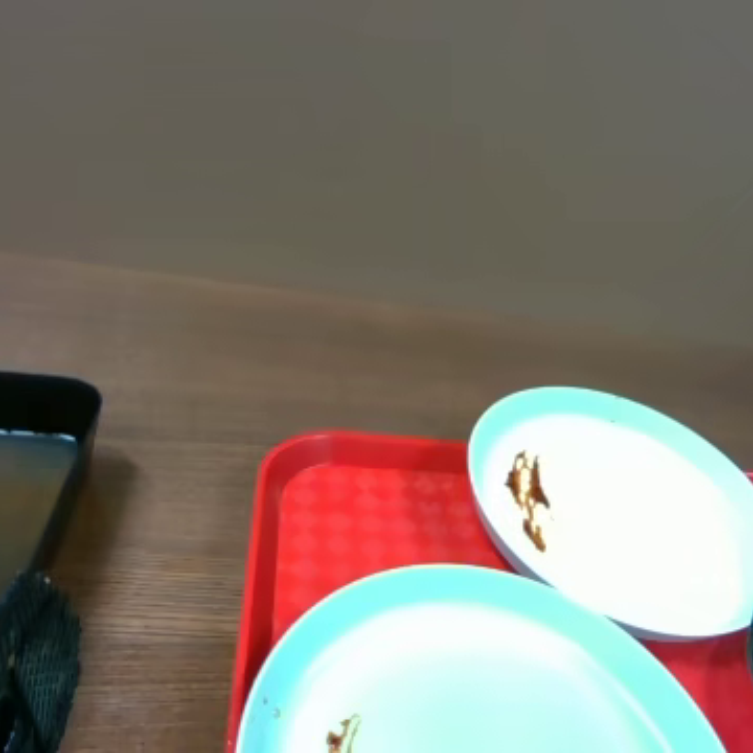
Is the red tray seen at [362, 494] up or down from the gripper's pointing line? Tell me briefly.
Go down.
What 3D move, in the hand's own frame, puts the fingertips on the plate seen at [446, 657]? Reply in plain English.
0.6 in right, 6.5 in down and 5.5 in forward from the fingertips.
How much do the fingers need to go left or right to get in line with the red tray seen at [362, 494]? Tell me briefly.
It comes to 1.1 in left.
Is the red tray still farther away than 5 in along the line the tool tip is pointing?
Yes
